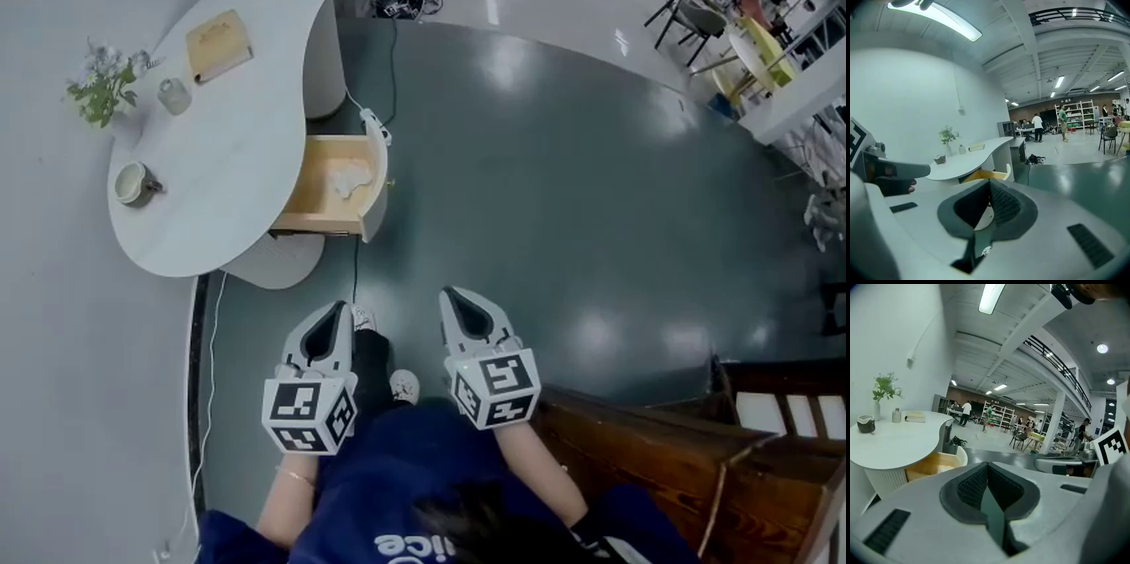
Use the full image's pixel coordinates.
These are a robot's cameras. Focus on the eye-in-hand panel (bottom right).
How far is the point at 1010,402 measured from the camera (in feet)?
16.465

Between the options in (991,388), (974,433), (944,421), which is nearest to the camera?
(944,421)

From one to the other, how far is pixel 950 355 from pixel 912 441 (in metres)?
2.187

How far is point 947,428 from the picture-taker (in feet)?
5.527

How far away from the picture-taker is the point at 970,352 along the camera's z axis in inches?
79.08

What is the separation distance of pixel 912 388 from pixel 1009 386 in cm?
439.0

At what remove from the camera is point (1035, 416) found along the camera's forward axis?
530.5 centimetres

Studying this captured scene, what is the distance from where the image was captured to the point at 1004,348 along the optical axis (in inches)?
53.83

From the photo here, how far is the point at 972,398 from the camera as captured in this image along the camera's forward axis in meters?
5.019

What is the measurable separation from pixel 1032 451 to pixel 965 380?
5071 mm

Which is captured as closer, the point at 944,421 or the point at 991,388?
the point at 944,421

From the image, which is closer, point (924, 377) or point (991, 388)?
point (924, 377)

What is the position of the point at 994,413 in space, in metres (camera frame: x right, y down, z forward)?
(0.256, -0.626, 5.047)

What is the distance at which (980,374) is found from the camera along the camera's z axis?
11.348 feet

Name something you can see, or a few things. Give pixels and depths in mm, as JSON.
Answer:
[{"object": "drawer", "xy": [932, 465], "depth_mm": 463}]

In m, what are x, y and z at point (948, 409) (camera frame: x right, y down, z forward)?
(-2.160, -0.760, 3.971)

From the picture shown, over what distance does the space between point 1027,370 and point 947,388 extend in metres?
2.471

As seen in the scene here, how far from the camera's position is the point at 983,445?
2956mm
